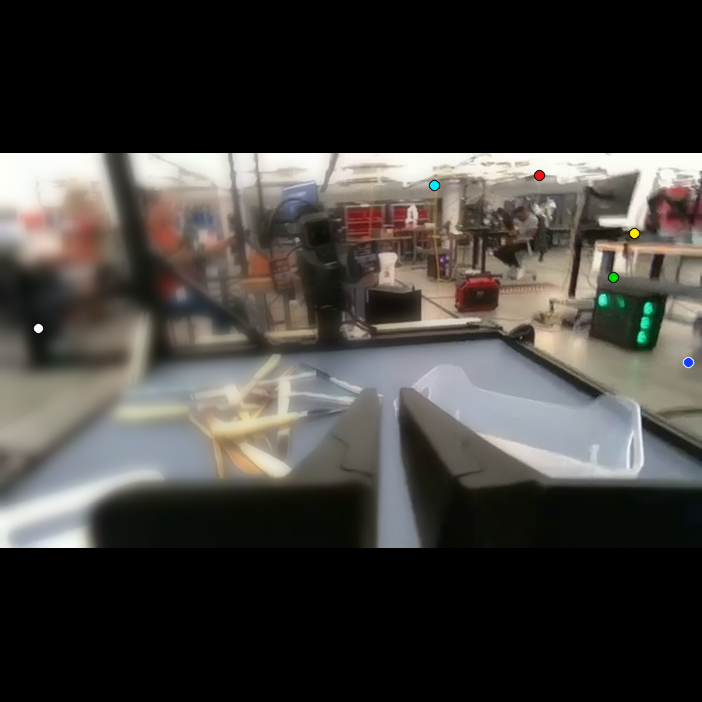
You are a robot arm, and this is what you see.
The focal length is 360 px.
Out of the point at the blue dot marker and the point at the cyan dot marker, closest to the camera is the point at the blue dot marker.
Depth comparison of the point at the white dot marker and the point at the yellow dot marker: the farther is the point at the yellow dot marker.
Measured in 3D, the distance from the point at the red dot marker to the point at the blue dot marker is 3.18 m.
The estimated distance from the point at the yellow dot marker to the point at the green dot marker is 0.47 m.
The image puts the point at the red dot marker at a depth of 4.72 m.
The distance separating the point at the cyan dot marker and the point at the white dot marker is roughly 5.04 m.
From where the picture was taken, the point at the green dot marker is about 3.23 m away.
